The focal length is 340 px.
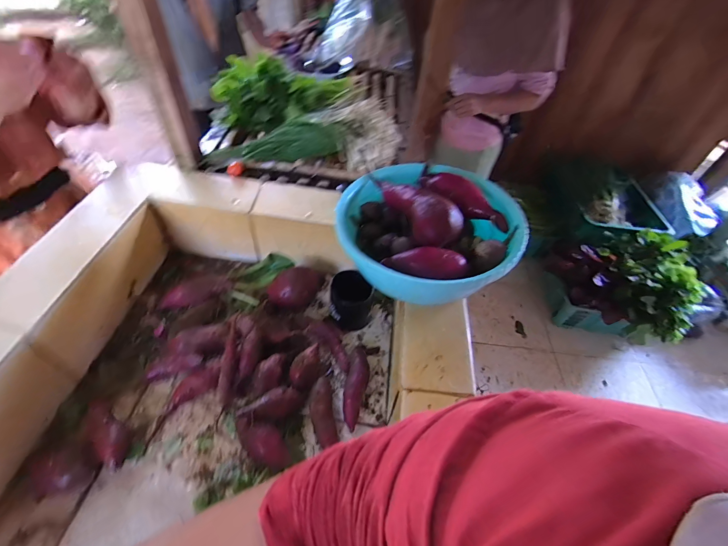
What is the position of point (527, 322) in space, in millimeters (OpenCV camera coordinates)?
(815, 248, 1721)

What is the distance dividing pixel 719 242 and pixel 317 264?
7.597 ft

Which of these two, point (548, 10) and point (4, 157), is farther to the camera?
point (548, 10)

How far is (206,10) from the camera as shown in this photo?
4.358 ft

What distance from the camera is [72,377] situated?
0.55 metres

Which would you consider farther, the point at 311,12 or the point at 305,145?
the point at 311,12

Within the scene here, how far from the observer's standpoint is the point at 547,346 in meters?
1.66

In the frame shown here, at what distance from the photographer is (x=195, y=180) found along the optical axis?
0.70 m

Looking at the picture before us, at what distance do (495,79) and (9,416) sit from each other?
1.40 m

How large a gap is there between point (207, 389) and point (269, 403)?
12.0cm

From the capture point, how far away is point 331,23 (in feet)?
4.30

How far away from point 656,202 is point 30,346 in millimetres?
2711

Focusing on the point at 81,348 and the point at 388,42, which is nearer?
the point at 81,348

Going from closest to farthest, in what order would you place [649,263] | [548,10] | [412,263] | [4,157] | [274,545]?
[274,545] < [412,263] < [4,157] < [548,10] < [649,263]

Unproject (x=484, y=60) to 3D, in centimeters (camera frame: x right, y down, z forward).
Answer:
(39.7, -70.3, 113.9)

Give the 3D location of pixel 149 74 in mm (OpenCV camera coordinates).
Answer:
(-368, -339, 589)

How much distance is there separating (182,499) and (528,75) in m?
1.35

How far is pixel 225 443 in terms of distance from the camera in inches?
20.53

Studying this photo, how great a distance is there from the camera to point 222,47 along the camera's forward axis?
141.5 centimetres

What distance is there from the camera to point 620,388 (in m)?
1.54

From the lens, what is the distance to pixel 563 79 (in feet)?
7.00

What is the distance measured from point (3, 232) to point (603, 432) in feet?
3.23

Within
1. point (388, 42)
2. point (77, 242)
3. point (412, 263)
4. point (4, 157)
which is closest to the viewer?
point (412, 263)
